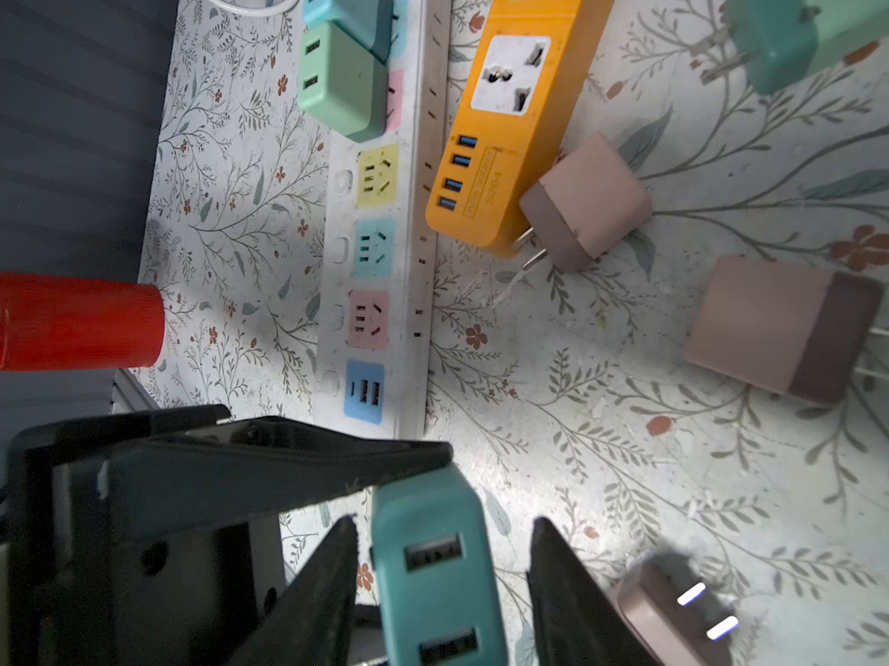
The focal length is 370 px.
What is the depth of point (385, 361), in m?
0.227
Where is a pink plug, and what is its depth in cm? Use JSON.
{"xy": [587, 200], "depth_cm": 16.6}
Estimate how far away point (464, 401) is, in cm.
23.0
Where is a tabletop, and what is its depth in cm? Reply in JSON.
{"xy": [622, 432], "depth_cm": 18.0}
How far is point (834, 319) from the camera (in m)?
0.121
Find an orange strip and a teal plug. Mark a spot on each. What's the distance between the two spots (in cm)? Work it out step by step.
Orange strip: pixel (506, 114), depth ≈ 18.6 cm
Teal plug: pixel (433, 554), depth ≈ 8.1 cm
Gap across the image ≈ 14.8 cm
Depth gap = 18.6 - 8.1 = 10.5 cm
Straight-line distance = √(gap across the image² + depth gap²) = √(14.8² + 10.5²) = 18.1 cm
